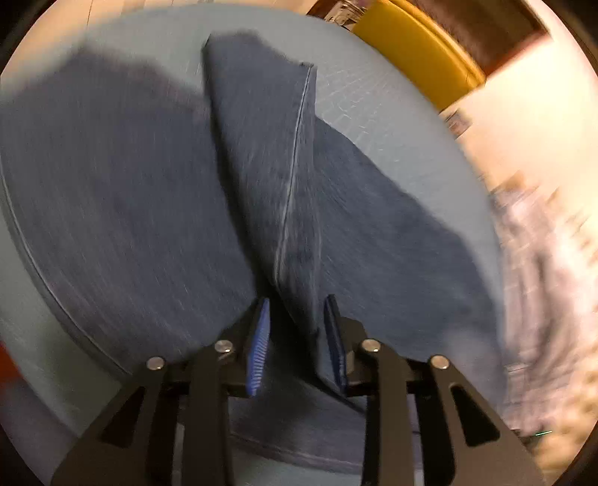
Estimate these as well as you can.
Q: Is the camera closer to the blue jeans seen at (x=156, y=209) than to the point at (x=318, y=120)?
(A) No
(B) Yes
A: (B)
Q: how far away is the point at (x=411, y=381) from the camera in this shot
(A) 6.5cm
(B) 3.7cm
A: (A)
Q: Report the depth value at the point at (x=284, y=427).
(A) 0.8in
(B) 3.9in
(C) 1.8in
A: (B)
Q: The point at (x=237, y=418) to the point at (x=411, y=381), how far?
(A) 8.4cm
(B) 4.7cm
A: (A)
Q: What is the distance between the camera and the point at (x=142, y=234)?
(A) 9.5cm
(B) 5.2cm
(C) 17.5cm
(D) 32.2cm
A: (A)
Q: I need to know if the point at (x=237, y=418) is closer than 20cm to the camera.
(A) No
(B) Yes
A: (B)
